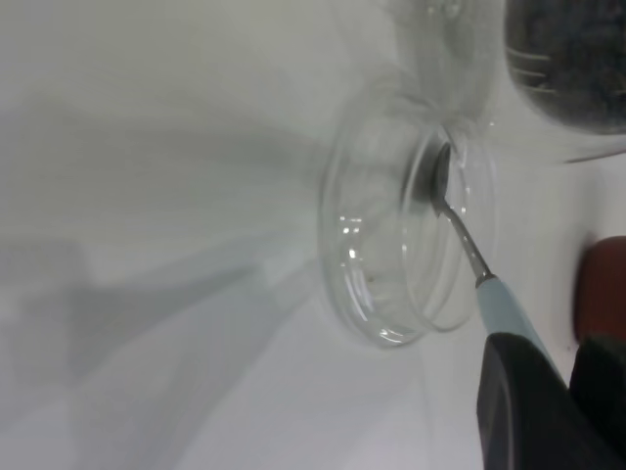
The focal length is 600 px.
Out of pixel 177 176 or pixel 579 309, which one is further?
pixel 579 309

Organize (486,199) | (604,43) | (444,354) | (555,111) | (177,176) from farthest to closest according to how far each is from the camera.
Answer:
(486,199)
(444,354)
(555,111)
(604,43)
(177,176)

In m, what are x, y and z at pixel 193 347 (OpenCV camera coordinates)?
(-0.030, 0.025, 0.141)

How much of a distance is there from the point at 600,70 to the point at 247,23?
11.1 centimetres

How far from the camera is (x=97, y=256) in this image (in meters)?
0.119

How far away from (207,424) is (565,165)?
0.320 m

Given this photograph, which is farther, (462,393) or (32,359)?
(462,393)

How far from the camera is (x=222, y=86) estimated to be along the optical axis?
14.3 cm

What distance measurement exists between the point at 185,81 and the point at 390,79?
0.091m

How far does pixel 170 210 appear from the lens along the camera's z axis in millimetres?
133

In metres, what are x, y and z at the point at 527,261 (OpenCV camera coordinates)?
(0.117, 0.011, 0.340)

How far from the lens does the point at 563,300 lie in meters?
0.408

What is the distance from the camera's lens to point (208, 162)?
0.141 m

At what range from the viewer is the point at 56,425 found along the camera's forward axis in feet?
0.377

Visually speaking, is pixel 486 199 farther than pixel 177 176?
Yes

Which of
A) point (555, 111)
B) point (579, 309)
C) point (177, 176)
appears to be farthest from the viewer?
point (579, 309)

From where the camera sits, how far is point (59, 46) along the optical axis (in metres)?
0.110

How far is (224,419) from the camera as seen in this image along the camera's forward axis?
0.496ft

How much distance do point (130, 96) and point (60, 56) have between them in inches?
0.62

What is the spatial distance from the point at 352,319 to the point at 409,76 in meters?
0.089

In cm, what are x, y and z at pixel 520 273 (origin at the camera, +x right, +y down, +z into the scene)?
(11.1, 1.7, 33.1)

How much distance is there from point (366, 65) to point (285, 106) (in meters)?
0.043

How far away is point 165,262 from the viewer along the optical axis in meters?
0.133
